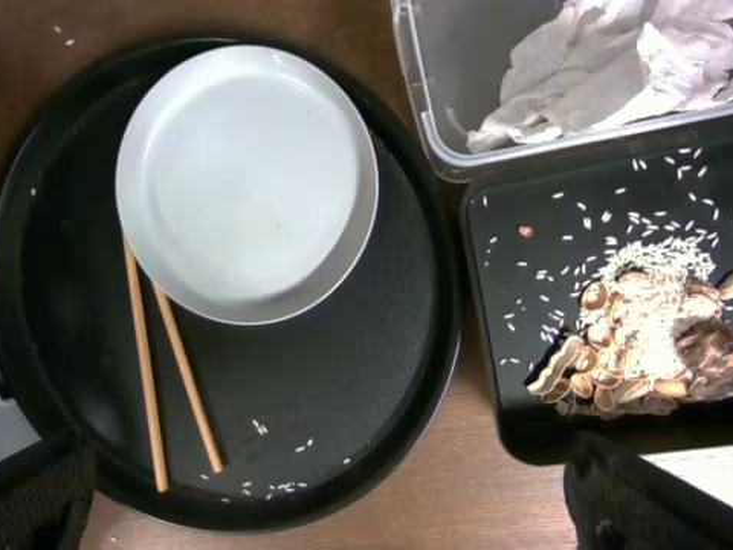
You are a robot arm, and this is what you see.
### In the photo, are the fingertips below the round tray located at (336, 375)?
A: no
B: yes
B

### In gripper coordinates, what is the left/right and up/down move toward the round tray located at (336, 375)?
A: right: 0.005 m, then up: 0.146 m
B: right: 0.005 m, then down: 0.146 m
B

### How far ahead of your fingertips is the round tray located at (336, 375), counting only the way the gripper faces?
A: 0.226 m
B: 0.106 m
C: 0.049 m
A

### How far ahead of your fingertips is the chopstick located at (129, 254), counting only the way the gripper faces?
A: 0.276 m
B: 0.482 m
A

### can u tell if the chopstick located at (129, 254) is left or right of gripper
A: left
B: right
A

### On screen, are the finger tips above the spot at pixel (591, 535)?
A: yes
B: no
A

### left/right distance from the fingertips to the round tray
right: 0.005 m

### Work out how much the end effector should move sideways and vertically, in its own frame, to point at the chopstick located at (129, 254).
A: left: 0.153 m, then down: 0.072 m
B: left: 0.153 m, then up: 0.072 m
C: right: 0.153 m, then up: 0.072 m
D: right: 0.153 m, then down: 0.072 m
A

